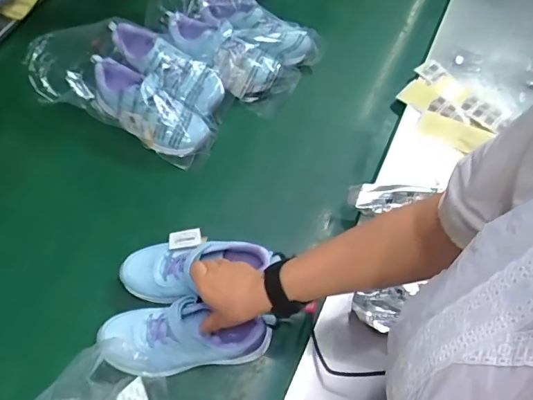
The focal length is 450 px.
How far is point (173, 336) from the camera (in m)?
0.590
